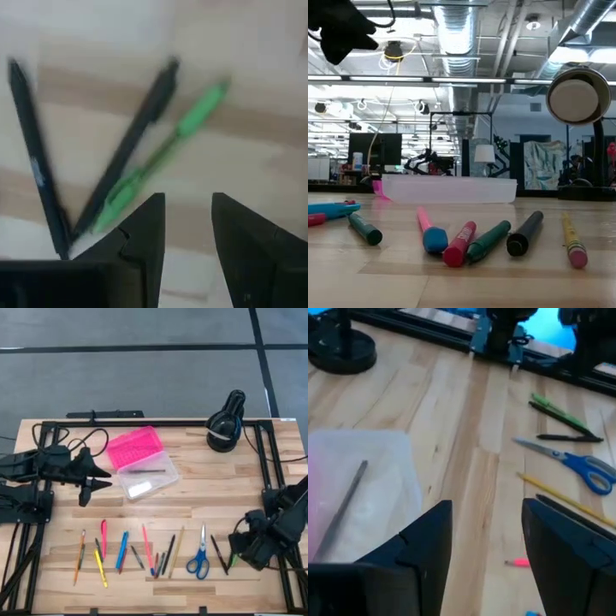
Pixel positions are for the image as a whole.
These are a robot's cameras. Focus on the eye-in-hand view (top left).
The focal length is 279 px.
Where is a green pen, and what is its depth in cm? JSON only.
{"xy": [162, 154], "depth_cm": 18.6}
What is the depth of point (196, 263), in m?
0.21
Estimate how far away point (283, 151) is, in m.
0.19
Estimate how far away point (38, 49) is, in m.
0.17
